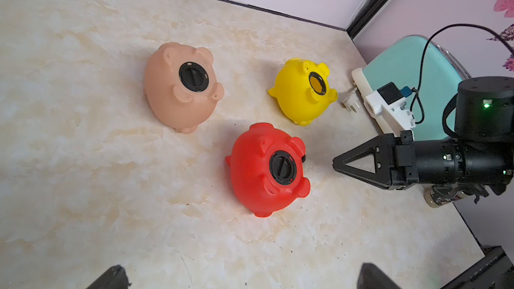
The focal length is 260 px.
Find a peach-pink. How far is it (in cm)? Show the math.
Pixel: (194, 77)
Opposite edges: (147, 97), (215, 75)
Span in the image = √((215 − 147)² + (97 − 75)²) = 71 px
Actual span ≈ 9.9 cm
Depth = focal length × actual span / span in the image = 260 × 9.9 / 71 = 36.3 cm
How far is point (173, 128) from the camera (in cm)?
40.7
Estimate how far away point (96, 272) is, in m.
0.280
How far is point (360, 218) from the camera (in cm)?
47.7
